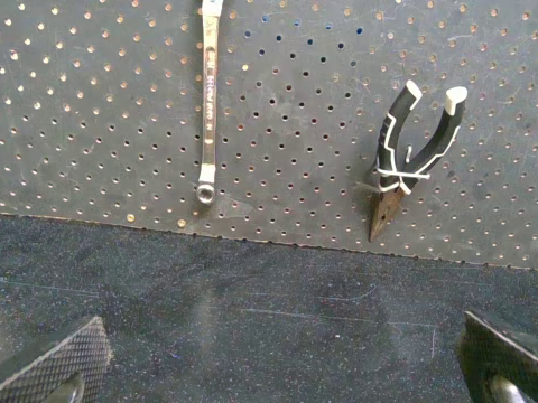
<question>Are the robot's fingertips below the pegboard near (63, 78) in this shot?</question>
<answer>Yes</answer>
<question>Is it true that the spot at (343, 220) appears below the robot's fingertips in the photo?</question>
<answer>No</answer>
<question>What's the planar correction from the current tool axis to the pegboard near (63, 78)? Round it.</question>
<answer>Left: 0.20 metres, up: 0.03 metres</answer>
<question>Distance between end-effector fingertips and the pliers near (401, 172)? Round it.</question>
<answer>Roughly 0.25 metres</answer>
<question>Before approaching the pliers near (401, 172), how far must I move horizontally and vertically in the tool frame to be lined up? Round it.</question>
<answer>Right: 0.10 metres, down: 0.04 metres</answer>
